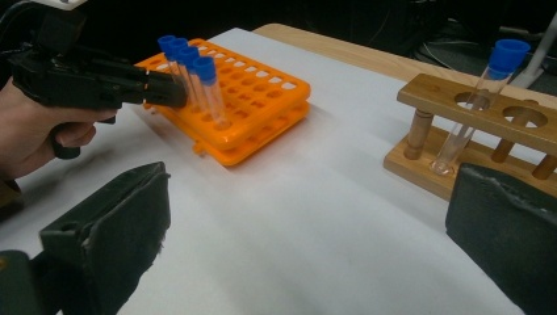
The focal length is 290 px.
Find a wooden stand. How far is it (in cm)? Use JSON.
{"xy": [434, 95], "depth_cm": 20.4}
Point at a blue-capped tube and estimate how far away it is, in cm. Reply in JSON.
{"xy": [204, 63], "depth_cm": 22.6}
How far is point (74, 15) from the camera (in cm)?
23.6
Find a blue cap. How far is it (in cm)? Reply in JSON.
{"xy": [511, 49], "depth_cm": 16.1}
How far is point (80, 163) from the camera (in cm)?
33.5
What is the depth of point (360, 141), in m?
0.303
